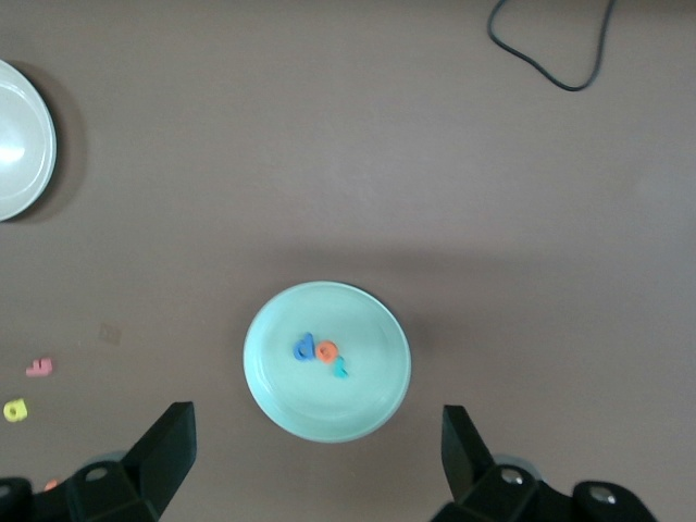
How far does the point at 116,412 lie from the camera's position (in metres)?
0.564

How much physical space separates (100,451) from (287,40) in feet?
1.940

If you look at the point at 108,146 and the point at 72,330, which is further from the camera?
the point at 72,330

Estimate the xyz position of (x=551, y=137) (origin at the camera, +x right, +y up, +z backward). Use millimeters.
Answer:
(226, 141, -470)

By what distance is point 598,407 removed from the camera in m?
0.505

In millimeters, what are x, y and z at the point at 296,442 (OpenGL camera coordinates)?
(-71, -234, -547)

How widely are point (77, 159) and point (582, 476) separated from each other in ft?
2.442

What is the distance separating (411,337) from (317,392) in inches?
5.38

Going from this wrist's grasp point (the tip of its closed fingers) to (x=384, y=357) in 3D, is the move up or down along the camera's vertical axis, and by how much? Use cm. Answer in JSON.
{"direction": "down", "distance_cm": 5.5}

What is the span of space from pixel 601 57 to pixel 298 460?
602mm

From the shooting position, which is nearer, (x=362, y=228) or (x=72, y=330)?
(x=362, y=228)

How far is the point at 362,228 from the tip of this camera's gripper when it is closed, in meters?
0.354

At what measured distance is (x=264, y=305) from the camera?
1.725 feet

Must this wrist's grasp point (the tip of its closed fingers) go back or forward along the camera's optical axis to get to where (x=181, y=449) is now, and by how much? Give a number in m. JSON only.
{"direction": "back", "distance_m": 0.029}

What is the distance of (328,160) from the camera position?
0.495 metres

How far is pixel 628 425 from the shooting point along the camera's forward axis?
50.6cm

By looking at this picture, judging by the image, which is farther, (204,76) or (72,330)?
(72,330)

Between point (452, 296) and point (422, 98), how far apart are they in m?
0.232

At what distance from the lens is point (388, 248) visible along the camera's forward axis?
1.649ft

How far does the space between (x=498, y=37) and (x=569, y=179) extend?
177mm

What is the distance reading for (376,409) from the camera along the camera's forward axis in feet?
1.676

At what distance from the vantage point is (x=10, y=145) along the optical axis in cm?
51.8

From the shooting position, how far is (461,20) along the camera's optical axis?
46.2 cm

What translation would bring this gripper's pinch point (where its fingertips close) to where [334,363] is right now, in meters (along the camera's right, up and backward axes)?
(-0.009, -0.065, -0.356)

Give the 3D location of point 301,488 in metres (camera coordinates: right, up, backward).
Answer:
(-0.065, -0.300, -0.555)
